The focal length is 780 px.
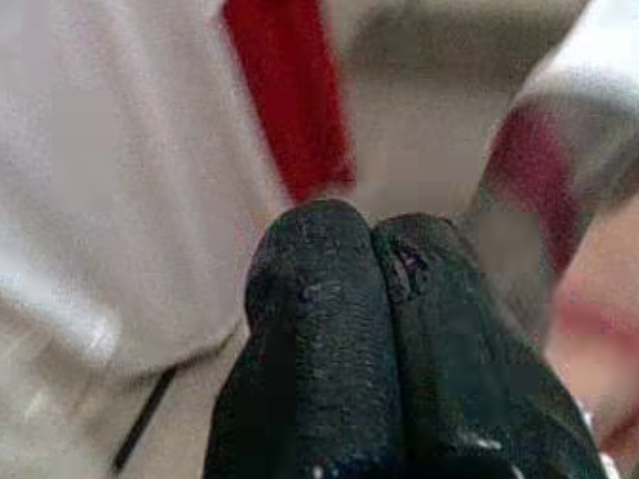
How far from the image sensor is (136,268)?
906 mm

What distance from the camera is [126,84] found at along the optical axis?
71.5 centimetres

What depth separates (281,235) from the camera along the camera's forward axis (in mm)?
86

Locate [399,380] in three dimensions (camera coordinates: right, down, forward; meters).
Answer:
(0.007, 0.012, 0.067)

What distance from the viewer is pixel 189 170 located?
82.9 centimetres

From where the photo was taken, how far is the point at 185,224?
0.883 m

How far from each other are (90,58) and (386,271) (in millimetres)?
658

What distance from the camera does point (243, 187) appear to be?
34.54 inches

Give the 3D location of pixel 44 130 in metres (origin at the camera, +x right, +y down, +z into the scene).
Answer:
(-0.259, -0.102, 0.719)

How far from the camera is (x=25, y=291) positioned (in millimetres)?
458

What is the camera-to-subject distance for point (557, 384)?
71 millimetres

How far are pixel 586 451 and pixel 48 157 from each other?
0.740m

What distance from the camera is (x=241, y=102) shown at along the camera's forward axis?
0.780m

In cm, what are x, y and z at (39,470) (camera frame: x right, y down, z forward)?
(-24.2, 19.8, 67.9)
